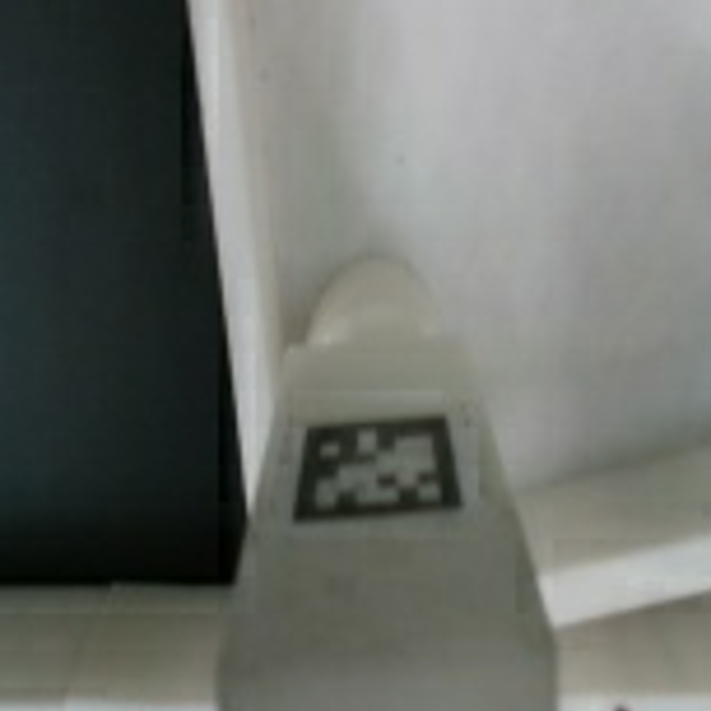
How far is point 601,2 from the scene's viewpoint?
15.1 centimetres

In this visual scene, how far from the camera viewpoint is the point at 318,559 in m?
0.076

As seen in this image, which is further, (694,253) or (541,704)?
(694,253)

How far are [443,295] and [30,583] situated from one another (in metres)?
0.103

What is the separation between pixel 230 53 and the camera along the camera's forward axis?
0.127 meters

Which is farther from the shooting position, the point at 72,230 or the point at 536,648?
the point at 72,230

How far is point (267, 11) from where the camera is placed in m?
0.152

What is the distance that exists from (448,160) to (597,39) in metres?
0.033

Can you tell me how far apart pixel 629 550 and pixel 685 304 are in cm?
3.8

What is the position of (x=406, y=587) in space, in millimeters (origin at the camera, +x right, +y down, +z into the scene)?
(5, 13, 73)

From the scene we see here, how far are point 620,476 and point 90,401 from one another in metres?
0.119

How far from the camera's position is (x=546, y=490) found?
0.166m

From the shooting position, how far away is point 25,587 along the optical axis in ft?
0.565

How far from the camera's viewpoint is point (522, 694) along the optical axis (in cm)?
6.5

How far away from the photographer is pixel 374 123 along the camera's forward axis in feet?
0.508

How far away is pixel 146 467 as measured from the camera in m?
0.169

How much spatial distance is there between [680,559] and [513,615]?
8.9cm

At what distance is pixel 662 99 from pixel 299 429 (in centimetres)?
9.9

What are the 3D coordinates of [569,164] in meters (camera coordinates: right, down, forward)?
(0.046, -0.023, 0.156)

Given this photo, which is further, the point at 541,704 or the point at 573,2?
the point at 573,2

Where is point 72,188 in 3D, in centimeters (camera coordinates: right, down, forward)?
(-6.1, -2.0, 16.0)
